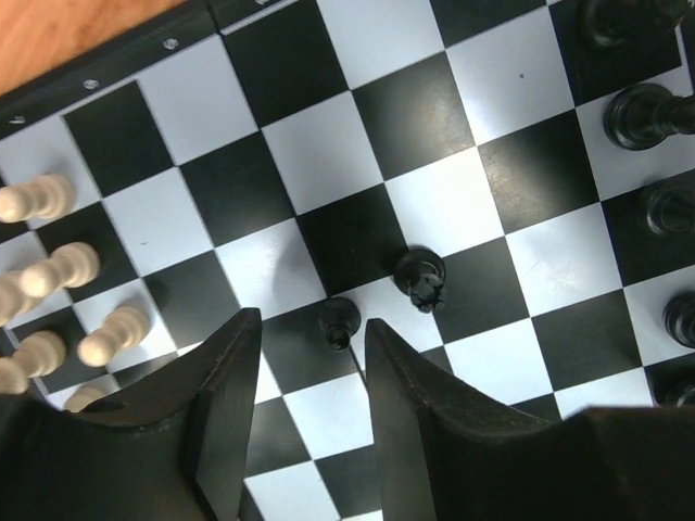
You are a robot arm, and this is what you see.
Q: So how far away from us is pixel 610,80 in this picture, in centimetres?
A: 14.9 cm
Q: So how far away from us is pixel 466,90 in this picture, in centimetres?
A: 15.1 cm
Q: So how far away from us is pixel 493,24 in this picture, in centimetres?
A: 14.6 cm
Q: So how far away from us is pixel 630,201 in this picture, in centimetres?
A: 15.8 cm
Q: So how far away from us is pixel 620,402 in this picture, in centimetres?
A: 17.7 cm
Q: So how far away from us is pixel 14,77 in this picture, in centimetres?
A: 16.8 cm
